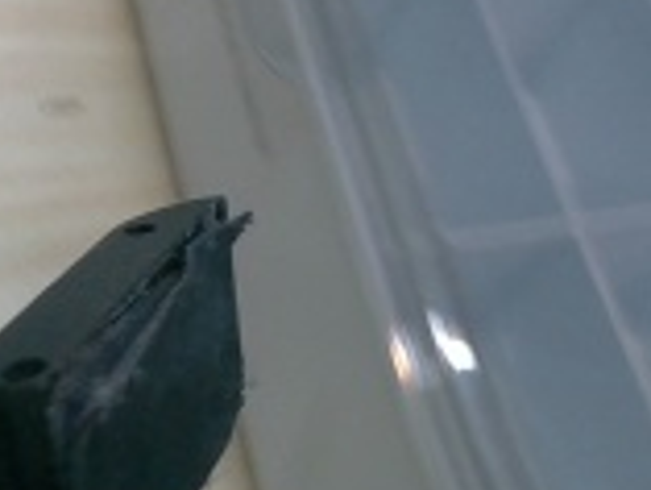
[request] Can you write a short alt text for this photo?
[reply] A blurry close-up of a dark gripper tip beside a clear plastic object on a pale wooden surface.
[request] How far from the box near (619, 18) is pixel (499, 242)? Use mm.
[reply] 82 mm
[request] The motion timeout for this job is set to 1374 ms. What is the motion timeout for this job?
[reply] The motion timeout is 1374 ms.
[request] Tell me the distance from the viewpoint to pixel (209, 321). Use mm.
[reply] 93 mm
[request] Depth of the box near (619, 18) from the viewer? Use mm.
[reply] 214 mm
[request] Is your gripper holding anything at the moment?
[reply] No, I can't see anything held at the visible tip of my gripper.
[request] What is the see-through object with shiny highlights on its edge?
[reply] It looks like a clear plastic container or lid with raised lines across it.
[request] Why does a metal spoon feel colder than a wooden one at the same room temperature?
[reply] Metal conducts heat away from your hand faster than wood does.
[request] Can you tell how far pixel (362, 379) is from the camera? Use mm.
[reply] 139 mm
